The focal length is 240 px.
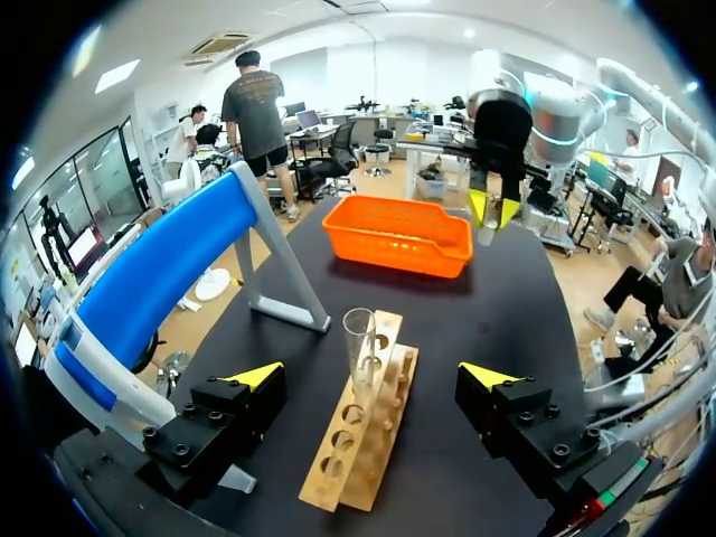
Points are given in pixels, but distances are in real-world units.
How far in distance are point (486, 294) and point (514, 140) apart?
0.983ft

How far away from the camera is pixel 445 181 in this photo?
2.167 meters

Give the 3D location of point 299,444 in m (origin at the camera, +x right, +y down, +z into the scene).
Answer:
(-0.091, 0.216, 0.247)

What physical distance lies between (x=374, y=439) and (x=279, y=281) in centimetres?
35.2

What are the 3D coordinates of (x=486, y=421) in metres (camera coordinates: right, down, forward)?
(0.042, 0.051, 0.067)

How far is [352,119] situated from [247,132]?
2.618 meters

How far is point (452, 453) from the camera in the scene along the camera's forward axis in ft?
0.760

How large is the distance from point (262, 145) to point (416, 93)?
381.5cm

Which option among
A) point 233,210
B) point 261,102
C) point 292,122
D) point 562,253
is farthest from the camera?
point 292,122

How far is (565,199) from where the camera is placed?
1.836 metres

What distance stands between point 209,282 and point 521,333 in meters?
1.975

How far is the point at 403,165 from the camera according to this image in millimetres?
3300

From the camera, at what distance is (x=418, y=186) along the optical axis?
7.554 feet

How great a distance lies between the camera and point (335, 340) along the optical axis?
368mm

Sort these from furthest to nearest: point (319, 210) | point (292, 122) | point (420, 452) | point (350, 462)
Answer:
1. point (292, 122)
2. point (319, 210)
3. point (420, 452)
4. point (350, 462)

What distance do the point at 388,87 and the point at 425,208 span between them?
191.60 inches

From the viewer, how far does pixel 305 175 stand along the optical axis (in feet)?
7.768

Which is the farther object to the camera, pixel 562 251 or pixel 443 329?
pixel 562 251

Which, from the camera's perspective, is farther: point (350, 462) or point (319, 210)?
point (319, 210)

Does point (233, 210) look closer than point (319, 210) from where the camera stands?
Yes

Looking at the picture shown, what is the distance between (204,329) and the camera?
4.309ft

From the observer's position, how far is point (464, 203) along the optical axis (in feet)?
7.724

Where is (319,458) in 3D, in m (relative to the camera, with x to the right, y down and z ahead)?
(-0.046, 0.167, 0.174)
